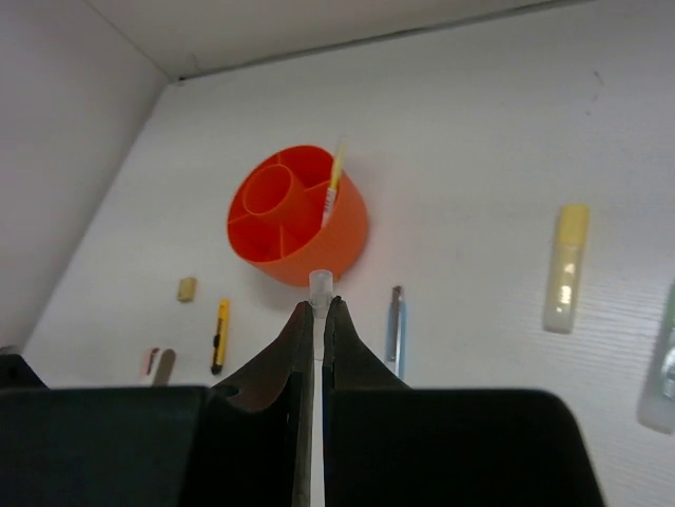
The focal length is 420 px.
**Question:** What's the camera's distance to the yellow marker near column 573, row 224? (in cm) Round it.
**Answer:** 38 centimeters

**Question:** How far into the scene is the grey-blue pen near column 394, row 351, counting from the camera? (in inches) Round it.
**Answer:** 16 inches

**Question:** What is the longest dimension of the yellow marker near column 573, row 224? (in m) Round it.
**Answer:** 0.12 meters

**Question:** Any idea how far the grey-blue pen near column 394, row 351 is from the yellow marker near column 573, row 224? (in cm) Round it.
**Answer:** 20 centimeters

